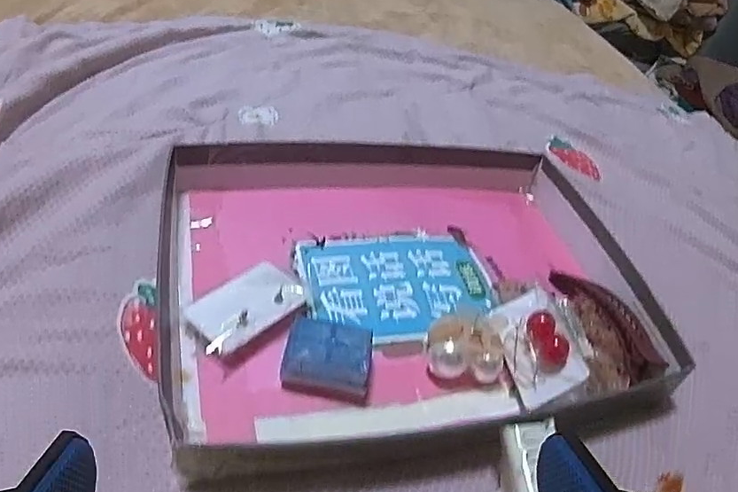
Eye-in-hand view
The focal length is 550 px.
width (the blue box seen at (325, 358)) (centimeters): 4.3
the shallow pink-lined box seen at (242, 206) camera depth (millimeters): 376
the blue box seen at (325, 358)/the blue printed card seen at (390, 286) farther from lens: blue printed card
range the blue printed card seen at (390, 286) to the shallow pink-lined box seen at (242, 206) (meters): 0.119
